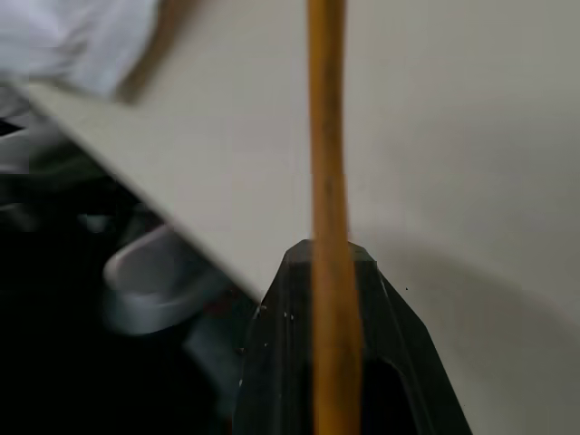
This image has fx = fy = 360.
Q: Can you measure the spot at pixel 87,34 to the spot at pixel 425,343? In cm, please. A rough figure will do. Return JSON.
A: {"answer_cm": 21}
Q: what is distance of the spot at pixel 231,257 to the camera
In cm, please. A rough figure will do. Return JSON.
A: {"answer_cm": 15}
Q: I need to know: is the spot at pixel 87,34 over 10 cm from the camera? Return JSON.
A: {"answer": true}
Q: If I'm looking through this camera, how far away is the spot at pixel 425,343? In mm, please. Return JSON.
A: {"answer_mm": 64}
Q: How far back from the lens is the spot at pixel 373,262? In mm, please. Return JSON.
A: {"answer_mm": 73}
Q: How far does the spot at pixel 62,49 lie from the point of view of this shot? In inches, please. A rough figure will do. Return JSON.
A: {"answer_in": 7}
